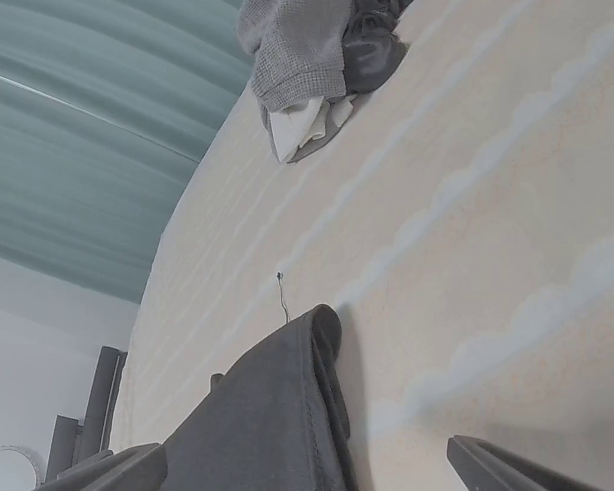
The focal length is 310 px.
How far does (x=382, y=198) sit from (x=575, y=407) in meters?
0.152

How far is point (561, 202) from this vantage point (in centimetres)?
10.2

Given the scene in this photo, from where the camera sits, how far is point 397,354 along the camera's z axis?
139 millimetres

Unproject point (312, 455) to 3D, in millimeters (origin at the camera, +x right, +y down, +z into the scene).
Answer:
(3, 97, 124)

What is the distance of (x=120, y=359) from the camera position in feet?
7.203

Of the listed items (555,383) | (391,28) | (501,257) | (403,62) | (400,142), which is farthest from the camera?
(391,28)

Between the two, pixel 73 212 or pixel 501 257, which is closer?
pixel 501 257

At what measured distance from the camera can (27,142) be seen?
4.581ft

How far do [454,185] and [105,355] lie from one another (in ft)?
9.160

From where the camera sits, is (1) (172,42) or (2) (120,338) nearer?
(1) (172,42)

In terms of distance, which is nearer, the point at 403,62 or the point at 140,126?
the point at 403,62

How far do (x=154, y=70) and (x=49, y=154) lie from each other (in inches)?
33.29

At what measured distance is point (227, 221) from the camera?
1.614 feet

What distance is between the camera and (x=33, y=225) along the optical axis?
5.844 ft

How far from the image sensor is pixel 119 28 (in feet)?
3.749

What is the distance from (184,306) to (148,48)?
53.40 inches

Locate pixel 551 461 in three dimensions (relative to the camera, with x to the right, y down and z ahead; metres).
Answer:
(0.079, 0.065, 0.068)

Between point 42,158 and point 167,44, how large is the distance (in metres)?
1.038

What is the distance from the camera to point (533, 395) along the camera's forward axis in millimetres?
83

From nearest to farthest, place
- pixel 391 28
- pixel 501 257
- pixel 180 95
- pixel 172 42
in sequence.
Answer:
pixel 501 257 < pixel 391 28 < pixel 172 42 < pixel 180 95

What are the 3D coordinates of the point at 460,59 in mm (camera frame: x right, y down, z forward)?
(102, -126, 183)

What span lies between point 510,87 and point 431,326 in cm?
13.3

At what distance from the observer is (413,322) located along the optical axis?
13.9cm
